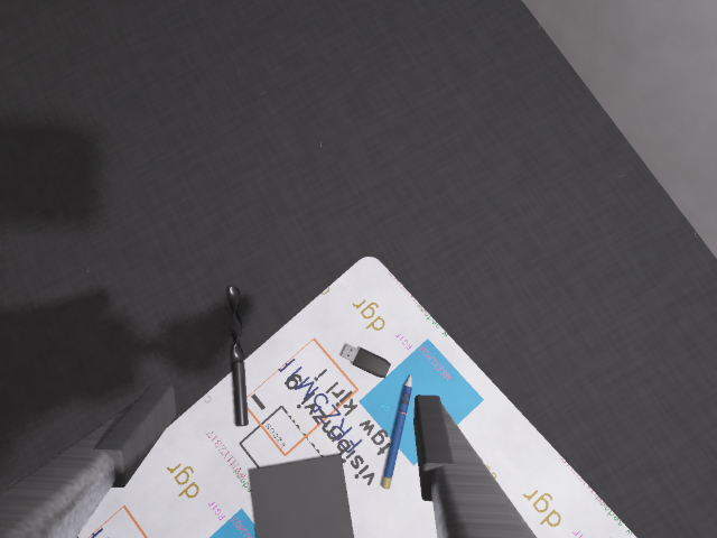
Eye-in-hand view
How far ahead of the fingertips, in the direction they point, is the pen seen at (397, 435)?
0.240 m.
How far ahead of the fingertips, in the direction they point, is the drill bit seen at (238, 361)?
0.267 m.
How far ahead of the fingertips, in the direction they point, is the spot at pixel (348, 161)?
0.364 m.
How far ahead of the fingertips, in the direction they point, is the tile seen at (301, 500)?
0.216 m.
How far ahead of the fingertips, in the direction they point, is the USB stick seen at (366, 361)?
0.266 m.
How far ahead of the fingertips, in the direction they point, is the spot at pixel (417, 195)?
0.347 m.
